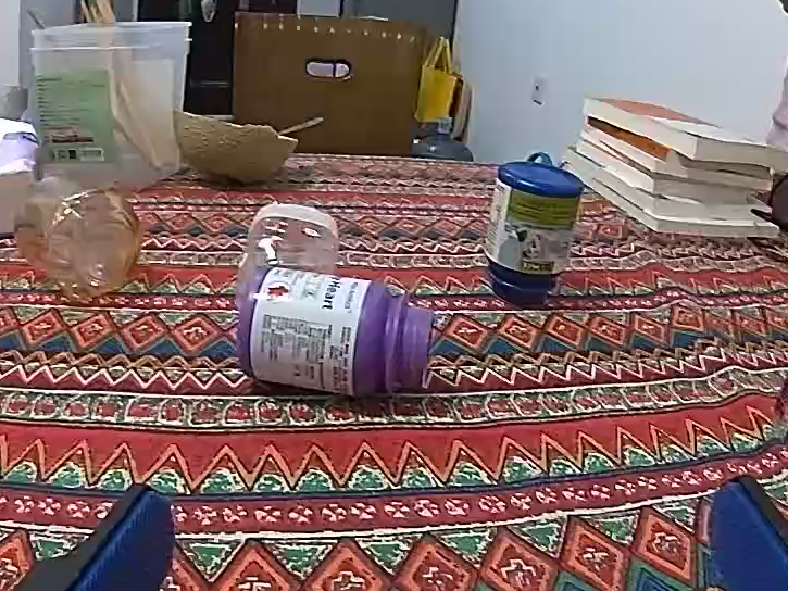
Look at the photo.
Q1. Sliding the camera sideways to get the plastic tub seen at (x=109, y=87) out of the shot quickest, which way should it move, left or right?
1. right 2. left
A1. 1

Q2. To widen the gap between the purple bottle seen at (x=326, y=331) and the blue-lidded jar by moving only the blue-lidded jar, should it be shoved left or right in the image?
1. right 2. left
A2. 1

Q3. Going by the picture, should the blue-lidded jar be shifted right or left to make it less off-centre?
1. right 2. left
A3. 2

